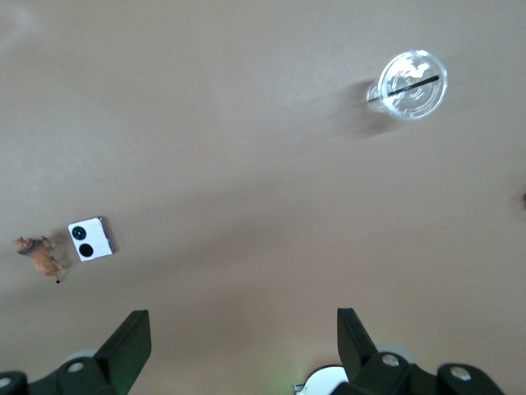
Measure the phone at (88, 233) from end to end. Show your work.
Real size ≈ 8.5 cm
Edges: (84, 220), (97, 257)
Size in the image = √((97 - 84)² + (257 - 220)²) = 39 px
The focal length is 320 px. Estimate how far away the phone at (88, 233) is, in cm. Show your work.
Distance = focal length · real size / size in the image = 320 · 8.5 / 39 = 69.7 cm
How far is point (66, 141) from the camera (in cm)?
64.7
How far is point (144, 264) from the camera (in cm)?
69.6
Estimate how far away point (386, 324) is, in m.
0.69
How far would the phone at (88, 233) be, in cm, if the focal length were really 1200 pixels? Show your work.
Distance = focal length · real size / size in the image = 1200 · 8.5 / 39 = 261.5 cm
